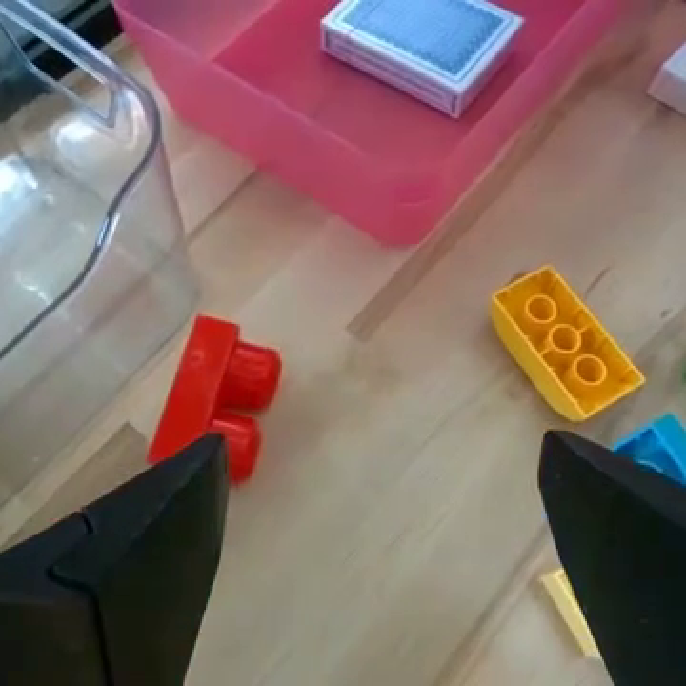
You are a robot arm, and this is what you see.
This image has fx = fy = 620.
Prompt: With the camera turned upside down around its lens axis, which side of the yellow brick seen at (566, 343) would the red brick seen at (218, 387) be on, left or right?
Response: Right

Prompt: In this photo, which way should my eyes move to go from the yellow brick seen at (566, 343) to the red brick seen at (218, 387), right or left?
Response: Left

